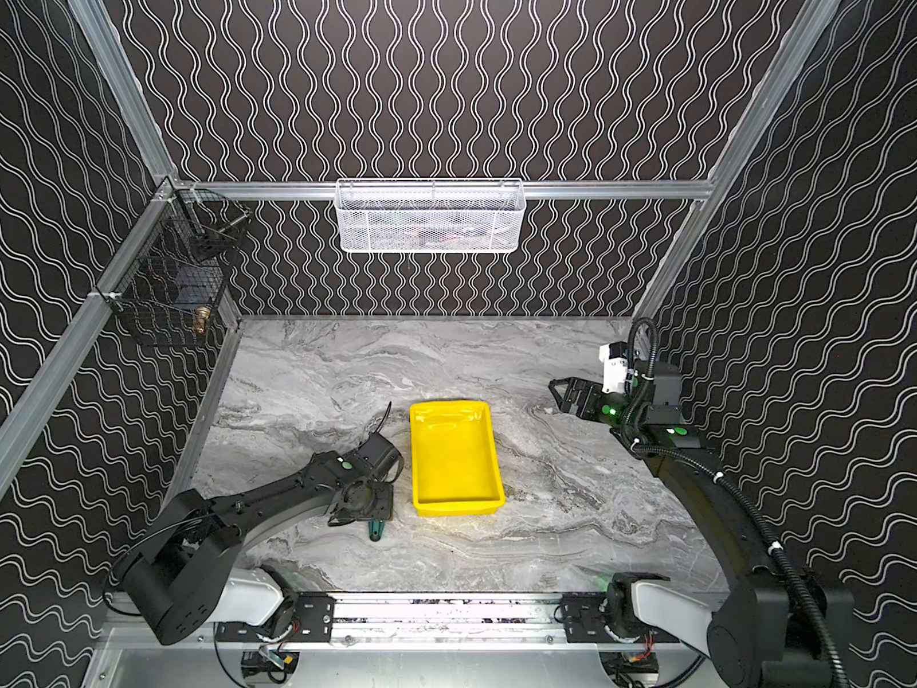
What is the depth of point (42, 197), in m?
0.61
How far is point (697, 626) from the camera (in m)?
0.52
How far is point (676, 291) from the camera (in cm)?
112.1
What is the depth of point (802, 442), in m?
0.73
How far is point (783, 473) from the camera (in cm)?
76.6
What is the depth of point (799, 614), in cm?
44.4
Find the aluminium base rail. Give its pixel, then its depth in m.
(359, 620), 0.767 m
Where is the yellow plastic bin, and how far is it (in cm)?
(455, 461), 93.5 cm
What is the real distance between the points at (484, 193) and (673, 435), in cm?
61.4
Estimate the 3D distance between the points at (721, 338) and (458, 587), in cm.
76.4
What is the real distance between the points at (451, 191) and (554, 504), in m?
0.70
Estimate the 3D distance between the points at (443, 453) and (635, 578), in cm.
40.9
